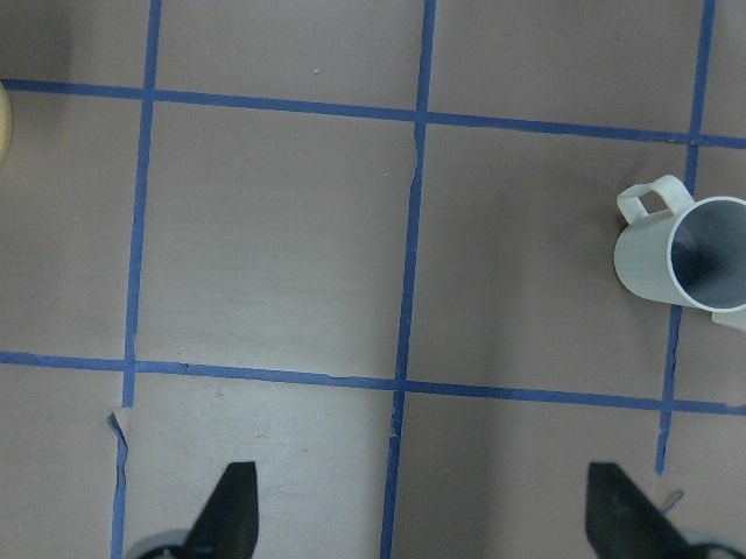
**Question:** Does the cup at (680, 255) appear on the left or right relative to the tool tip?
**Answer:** Right, no doubt.

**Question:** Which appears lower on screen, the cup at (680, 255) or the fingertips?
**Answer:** The fingertips are lower in the photo.

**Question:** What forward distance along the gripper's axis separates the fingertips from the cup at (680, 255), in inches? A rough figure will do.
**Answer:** Approximately 13 in.

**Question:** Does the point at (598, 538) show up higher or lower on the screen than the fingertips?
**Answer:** The point at (598, 538) is lower in the frame.

